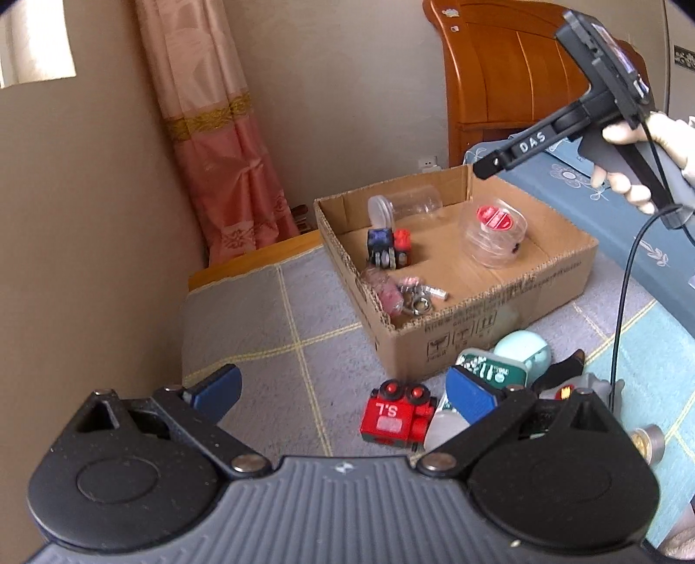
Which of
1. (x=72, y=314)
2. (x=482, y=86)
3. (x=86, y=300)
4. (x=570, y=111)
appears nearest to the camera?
(x=570, y=111)

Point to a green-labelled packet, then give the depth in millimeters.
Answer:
(491,369), 226 millimeters

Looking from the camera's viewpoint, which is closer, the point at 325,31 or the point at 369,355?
the point at 369,355

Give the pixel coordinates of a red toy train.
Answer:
(398,418)

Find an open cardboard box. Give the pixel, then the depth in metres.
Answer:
[499,313], 0.252 metres

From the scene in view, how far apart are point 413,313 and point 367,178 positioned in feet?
3.333

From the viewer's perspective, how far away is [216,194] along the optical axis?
0.767 metres

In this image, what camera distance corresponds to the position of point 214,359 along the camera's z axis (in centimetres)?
32.0

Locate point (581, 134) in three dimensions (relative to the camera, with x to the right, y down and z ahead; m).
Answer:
(0.181, -0.120, 0.174)

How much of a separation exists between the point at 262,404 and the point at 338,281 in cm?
17.4

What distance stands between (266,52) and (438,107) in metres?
0.687

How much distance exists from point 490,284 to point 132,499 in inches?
13.92

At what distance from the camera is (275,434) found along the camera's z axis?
0.252 metres

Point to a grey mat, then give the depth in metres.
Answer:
(269, 329), 0.345 metres

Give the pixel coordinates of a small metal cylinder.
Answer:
[649, 440]

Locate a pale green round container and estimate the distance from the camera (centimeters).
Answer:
(524, 352), 25.1 centimeters

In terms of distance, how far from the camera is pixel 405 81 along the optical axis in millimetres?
1003

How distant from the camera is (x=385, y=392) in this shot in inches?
9.58

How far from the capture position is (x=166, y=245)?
549mm

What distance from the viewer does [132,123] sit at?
455 mm

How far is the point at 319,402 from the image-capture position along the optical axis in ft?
0.897

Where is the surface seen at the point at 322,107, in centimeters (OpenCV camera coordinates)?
(-7.2, -63.8, 99.3)

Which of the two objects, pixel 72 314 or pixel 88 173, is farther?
pixel 88 173
